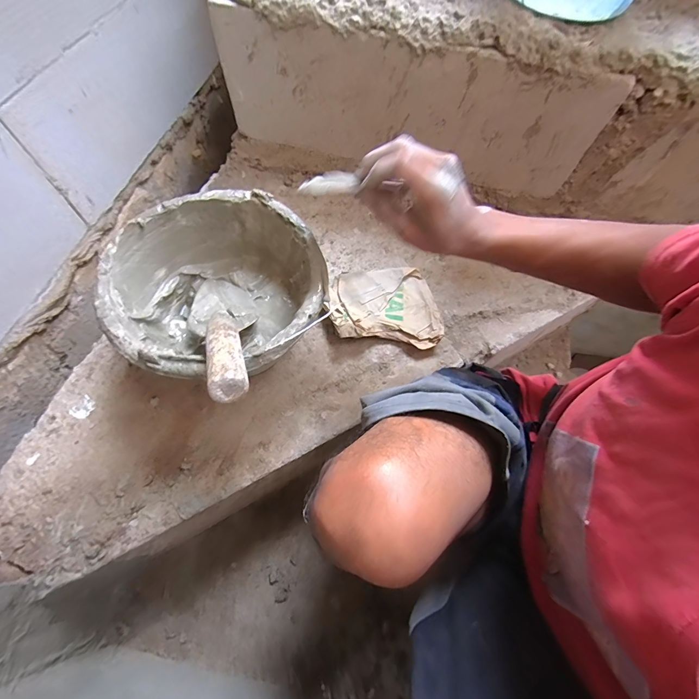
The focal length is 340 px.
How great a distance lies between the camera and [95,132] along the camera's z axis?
1.905 feet

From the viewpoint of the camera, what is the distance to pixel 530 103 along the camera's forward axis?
498mm

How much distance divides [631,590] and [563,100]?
0.586 m

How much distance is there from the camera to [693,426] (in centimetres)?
18.4

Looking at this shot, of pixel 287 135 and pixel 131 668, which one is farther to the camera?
pixel 287 135

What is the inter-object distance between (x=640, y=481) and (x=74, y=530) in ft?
1.845

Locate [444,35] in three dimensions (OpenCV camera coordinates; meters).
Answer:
(0.127, -0.419, 0.458)

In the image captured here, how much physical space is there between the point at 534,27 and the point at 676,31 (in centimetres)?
21.6

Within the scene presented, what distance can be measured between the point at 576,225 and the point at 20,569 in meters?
0.711

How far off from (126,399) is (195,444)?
12.1cm

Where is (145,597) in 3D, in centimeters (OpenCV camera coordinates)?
(-34.2, 41.5, 57.5)

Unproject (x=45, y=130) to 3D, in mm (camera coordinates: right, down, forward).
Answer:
(-441, -318, 499)

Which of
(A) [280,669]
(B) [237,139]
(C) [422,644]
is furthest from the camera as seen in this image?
(B) [237,139]

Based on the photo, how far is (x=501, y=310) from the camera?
600mm

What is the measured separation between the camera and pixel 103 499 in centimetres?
43.2

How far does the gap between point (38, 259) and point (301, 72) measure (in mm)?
499

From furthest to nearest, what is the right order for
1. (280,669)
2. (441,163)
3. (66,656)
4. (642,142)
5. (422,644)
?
(280,669), (642,142), (66,656), (422,644), (441,163)

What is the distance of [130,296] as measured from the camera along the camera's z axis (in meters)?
0.409

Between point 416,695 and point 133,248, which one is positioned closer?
point 416,695

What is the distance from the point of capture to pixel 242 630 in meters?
0.575

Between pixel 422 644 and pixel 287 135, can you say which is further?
pixel 287 135

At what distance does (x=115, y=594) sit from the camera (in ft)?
1.803

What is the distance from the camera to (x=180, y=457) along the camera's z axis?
0.466m
